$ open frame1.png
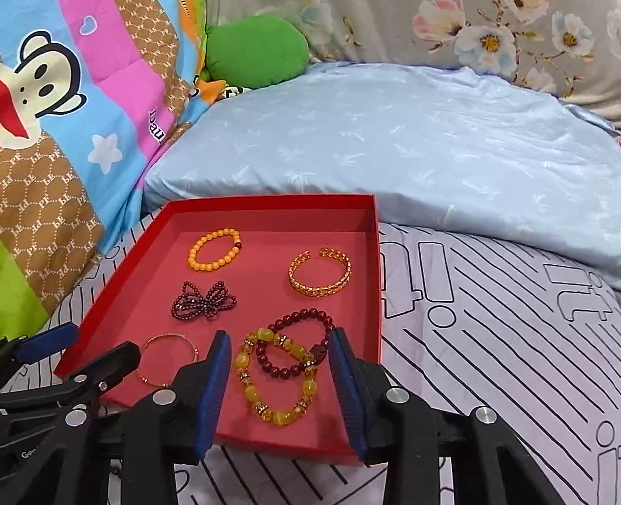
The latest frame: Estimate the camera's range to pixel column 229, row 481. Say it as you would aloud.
Fifteen centimetres

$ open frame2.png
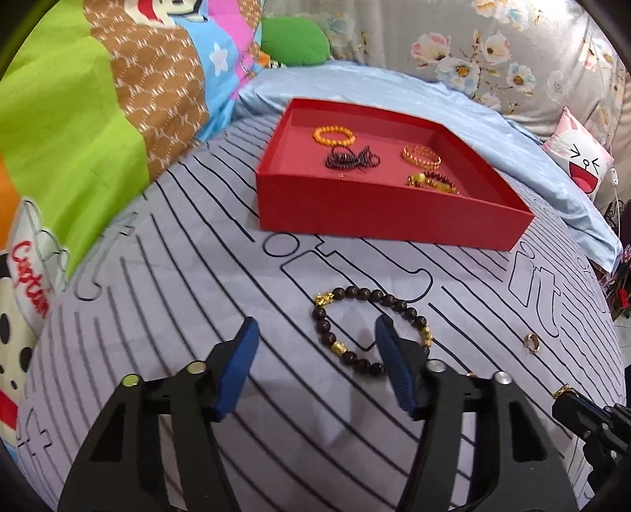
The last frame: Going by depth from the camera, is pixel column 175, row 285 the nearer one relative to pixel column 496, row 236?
Yep

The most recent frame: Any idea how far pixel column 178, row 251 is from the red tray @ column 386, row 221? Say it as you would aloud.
Fifteen centimetres

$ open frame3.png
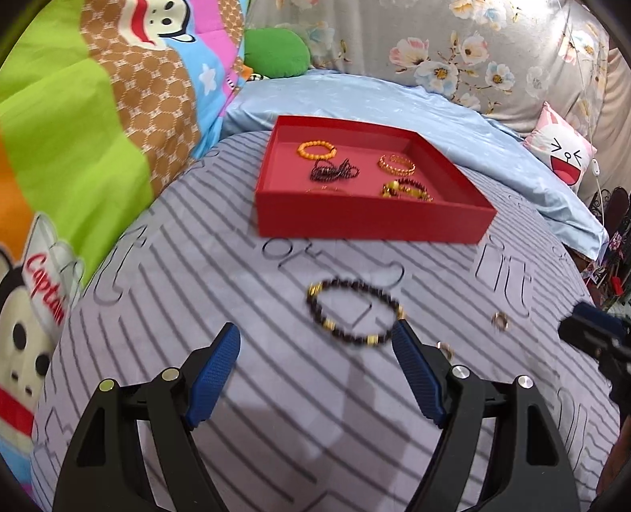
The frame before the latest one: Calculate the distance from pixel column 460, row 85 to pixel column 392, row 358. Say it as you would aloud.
One hundred twenty-five centimetres

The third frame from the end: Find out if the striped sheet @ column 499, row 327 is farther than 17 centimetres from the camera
Yep

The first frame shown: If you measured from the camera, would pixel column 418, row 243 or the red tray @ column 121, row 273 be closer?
The red tray @ column 121, row 273

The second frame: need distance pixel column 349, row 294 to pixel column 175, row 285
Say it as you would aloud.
Eleven centimetres

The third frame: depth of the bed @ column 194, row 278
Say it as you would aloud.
Seventeen centimetres

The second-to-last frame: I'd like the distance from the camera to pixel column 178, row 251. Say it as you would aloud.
Fifteen centimetres

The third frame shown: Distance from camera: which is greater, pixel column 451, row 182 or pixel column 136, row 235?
Pixel column 451, row 182

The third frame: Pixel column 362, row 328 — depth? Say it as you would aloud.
Sixteen centimetres

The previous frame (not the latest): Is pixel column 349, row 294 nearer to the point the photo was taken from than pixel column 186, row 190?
Yep

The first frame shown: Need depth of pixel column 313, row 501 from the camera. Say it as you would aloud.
Fourteen centimetres

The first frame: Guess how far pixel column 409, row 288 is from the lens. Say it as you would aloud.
Twenty-six centimetres

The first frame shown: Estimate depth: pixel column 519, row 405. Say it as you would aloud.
Sixteen centimetres

